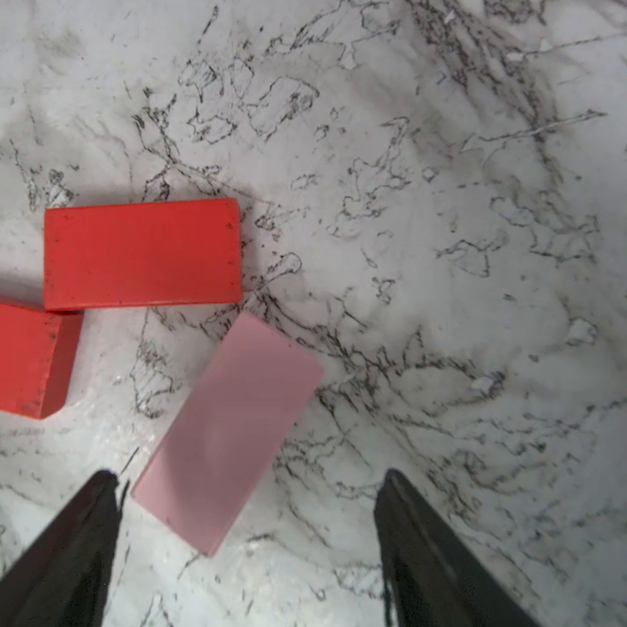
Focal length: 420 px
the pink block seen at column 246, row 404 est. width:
1in
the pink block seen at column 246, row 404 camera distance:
5in
